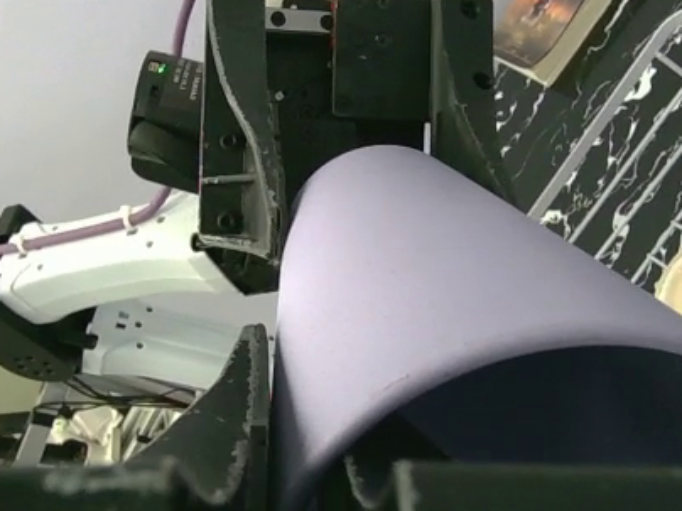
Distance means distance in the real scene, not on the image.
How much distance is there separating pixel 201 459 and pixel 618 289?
63 millimetres

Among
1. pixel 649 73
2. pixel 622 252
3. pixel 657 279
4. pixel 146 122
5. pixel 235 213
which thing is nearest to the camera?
pixel 235 213

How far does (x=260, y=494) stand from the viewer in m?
0.09

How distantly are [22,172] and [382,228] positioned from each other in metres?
0.74

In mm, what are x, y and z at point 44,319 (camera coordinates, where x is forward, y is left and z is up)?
(483, 222, -48)

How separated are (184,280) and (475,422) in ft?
1.00

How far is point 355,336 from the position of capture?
0.10 m

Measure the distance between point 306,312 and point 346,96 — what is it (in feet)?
0.52

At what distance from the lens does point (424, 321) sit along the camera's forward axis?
0.302 feet

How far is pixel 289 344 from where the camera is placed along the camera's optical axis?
117 millimetres

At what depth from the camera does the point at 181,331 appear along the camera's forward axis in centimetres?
55.7

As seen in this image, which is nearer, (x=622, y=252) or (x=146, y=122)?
(x=146, y=122)

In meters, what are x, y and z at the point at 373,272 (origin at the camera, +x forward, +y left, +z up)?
(0.116, -0.006, -0.003)

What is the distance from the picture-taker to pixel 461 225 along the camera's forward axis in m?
0.13

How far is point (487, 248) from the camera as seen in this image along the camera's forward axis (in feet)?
0.37

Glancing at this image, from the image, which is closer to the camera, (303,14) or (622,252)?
(303,14)

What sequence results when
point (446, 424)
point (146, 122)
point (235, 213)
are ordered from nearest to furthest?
point (446, 424), point (235, 213), point (146, 122)

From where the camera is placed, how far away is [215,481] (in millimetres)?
66

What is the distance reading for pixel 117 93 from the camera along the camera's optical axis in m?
0.75

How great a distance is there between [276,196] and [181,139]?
0.16 meters

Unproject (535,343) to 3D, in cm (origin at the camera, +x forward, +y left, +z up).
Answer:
(8.2, -2.4, -1.1)

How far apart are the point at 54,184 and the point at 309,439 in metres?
0.78

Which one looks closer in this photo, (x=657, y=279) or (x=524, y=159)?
(x=657, y=279)
